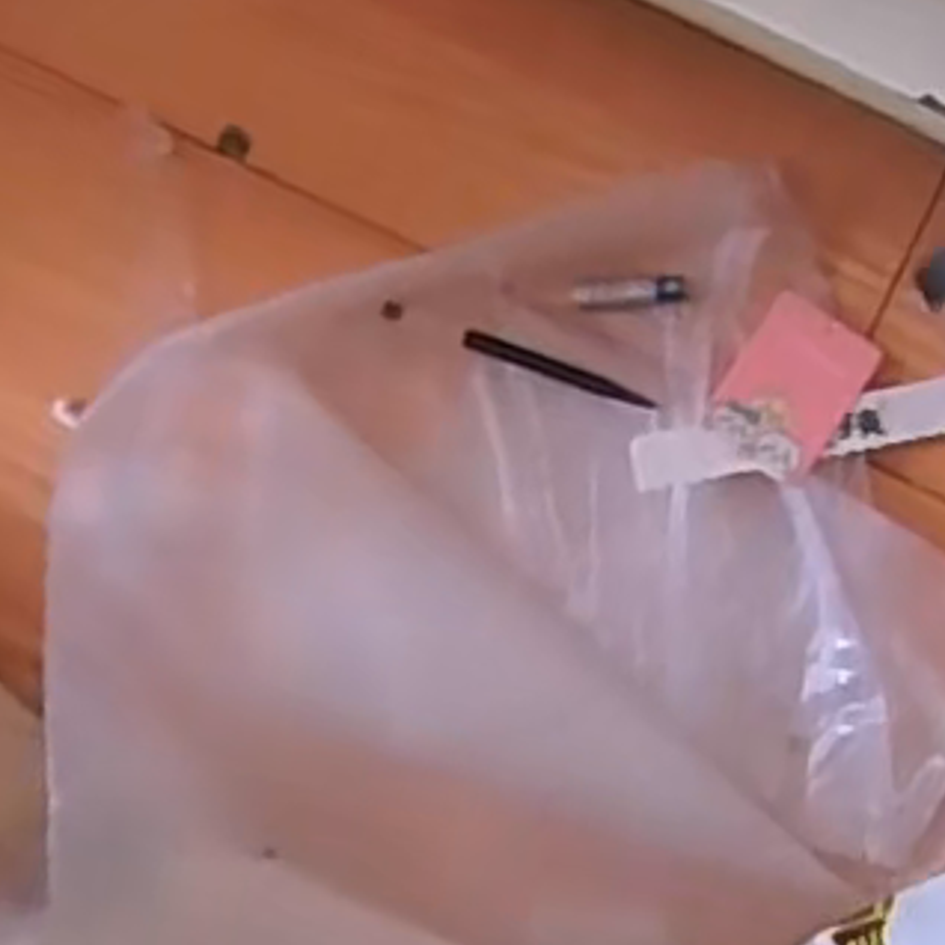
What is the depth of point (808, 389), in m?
0.62
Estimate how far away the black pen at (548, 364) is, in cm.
63.1
